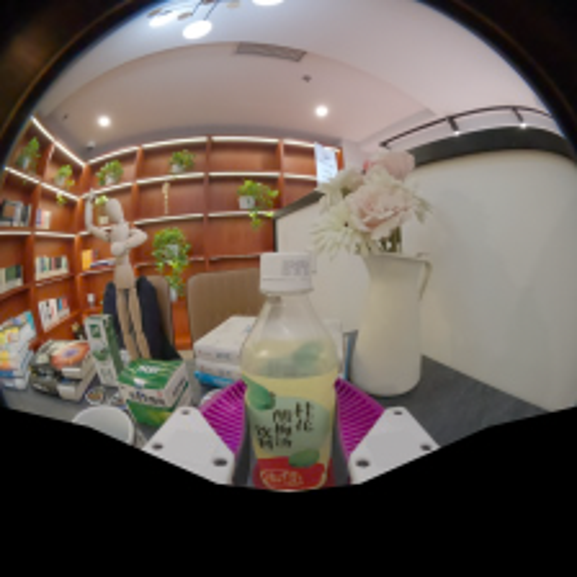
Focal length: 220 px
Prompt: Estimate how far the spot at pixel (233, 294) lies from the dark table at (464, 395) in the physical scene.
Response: 0.92m

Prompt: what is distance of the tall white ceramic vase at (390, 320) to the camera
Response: 0.29m

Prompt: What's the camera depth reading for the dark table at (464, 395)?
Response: 0.24m

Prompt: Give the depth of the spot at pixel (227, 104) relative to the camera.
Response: 1.51m

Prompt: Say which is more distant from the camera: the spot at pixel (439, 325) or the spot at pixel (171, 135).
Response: The spot at pixel (171, 135)

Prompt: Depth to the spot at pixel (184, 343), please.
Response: 2.14m

